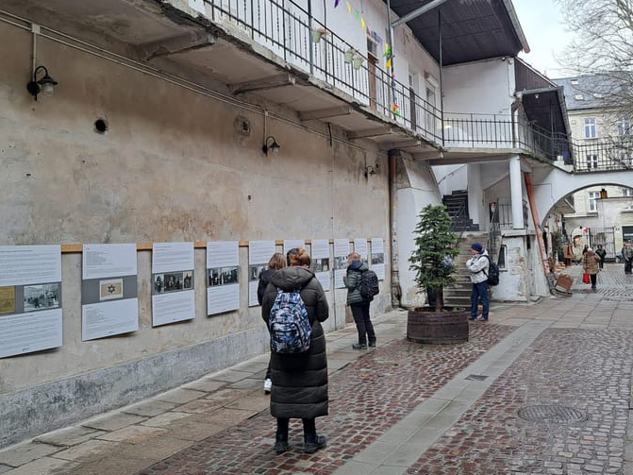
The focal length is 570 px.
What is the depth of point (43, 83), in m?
5.570
